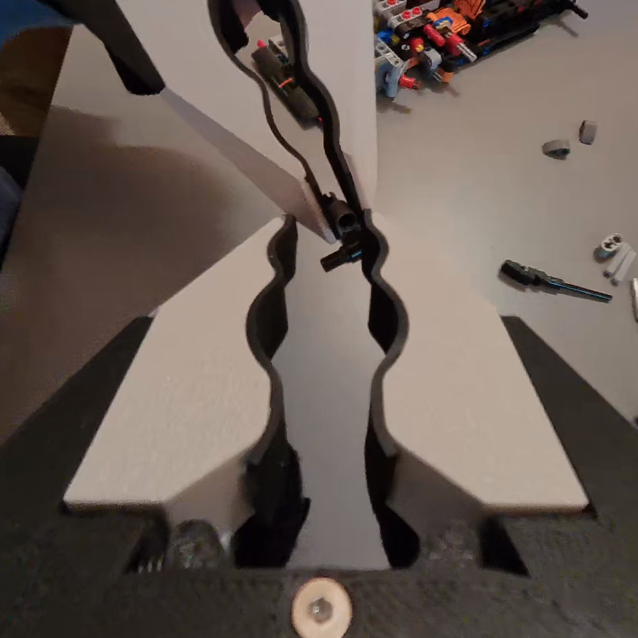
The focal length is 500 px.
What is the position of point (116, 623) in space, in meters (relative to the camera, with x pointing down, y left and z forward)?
(0.029, 0.019, 0.053)

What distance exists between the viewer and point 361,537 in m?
0.22

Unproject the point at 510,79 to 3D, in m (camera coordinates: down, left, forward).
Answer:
(-0.168, -0.132, 0.325)

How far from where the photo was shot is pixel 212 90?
128mm

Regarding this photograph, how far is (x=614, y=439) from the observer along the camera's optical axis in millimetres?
73

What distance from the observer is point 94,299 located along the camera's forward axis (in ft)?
0.84

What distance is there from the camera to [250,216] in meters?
0.28

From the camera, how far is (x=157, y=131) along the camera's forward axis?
0.984 ft

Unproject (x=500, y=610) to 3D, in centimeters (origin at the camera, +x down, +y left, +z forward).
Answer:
(2.8, -1.8, 5.3)

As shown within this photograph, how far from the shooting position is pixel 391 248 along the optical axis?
0.11m

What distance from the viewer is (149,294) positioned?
0.26 m

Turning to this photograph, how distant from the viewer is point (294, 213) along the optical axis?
147mm
